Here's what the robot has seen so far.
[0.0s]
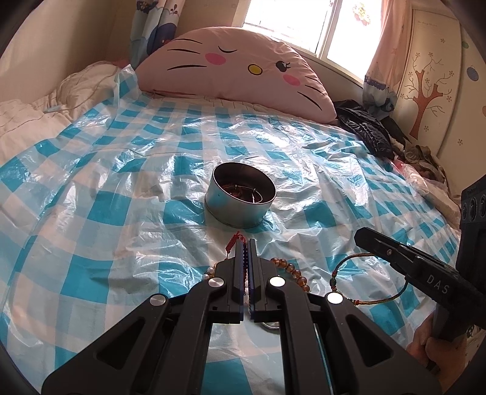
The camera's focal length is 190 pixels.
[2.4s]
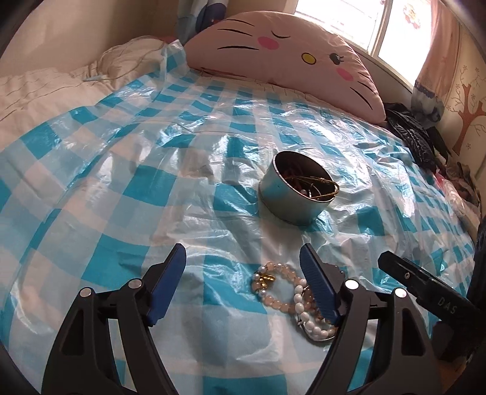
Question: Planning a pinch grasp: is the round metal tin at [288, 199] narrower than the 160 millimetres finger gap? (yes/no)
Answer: Yes.

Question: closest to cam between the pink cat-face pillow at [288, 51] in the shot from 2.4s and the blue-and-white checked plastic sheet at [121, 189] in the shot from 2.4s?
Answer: The blue-and-white checked plastic sheet.

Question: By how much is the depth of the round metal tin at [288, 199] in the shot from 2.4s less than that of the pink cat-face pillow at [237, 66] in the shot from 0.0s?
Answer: 506 millimetres.

